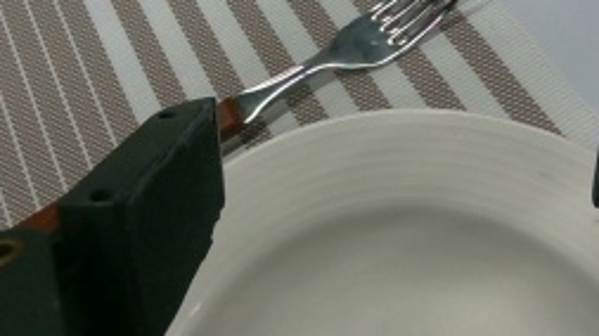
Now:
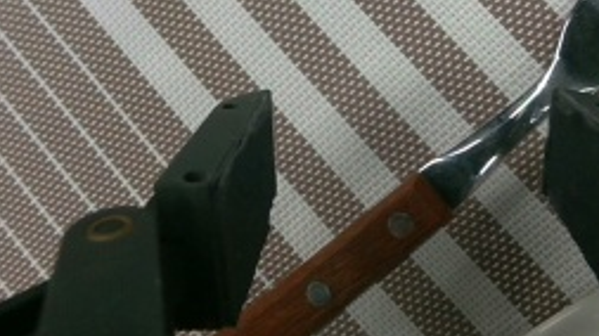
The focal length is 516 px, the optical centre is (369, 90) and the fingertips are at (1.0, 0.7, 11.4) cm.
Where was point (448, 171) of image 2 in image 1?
[249, 99]
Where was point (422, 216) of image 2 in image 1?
[227, 122]
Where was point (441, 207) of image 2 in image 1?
[239, 117]
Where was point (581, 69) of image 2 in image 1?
[340, 56]
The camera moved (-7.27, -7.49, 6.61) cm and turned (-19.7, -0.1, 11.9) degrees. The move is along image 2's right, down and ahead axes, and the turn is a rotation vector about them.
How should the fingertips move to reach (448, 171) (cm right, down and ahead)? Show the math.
Same point in image 1: (249, 99)
Lens distortion: small
With the camera's turn undone = (249, 99) rotated by (19.7, 0.1, -11.9) degrees = (230, -57)
Disparity in y = -57 - 171 = -228 px
Pixels from centre = -57 - 90 = -147 px
Depth = (focal length × move down - pixels from centre × move ahead) / disparity = (516 × (-7.49) - (-147) × 6.61) / (-228) = (-3864.84 - (-971.67)) / (-228) = -2893.17 / (-228) = 12.7 cm
Right of the camera = (x - centre x) × depth / focal length = (448 - 369) × 12.7 / 516 = 1.9 cm
Down from the camera = (y - centre y) × depth / focal length = (171 - 90) × 12.7 / 516 = 2.0 cm
From the fingertips = (right, down, depth) - fingertips = (1.9, 2.0, 12.7) - (1.0, 0.7, 11.4) = (0.9, 1.3, 1.3) cm
Between the fingers? maybe
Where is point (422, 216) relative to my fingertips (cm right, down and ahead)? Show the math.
Same point in image 1: (227, 122)
Lens distortion: small
With the camera's turn undone = (227, 122) rotated by (19.7, 0.1, -11.9) degrees = (215, -28)
Disparity in y = -28 - 216 = -244 px
Pixels from centre = -28 - 90 = -118 px
Depth = (focal length × move down - pixels from centre × move ahead) / disparity = (516 × (-7.49) - (-118) × 6.61) / (-244) = (-3864.84 - (-779.98)) / (-244) = -3084.86 / (-244) = 12.6 cm
Right of the camera = (x - centre x) × depth / focal length = (422 - 369) × 12.6 / 516 = 1.3 cm
Down from the camera = (y - centre y) × depth / focal length = (216 - 90) × 12.6 / 516 = 3.1 cm
From the fingertips = (right, down, depth) - fingertips = (1.3, 3.1, 12.6) - (1.0, 0.7, 11.4) = (0.3, 2.4, 1.2) cm
Between the fingers? no
